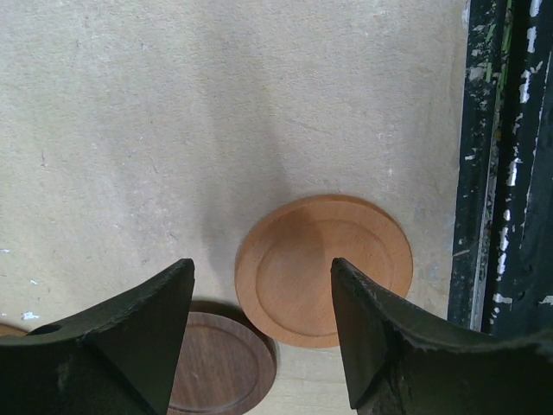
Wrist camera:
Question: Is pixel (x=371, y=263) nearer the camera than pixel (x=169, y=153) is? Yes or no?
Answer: no

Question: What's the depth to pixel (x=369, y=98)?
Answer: 14.2 cm

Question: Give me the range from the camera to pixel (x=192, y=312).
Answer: 17.2 cm

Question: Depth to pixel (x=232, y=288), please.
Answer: 17.5 cm

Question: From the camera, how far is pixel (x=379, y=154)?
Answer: 15.2 cm

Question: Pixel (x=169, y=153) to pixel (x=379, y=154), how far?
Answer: 9.3 cm

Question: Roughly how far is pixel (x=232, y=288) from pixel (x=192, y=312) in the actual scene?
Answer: 2.4 cm

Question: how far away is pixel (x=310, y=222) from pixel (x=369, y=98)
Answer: 6.0 cm

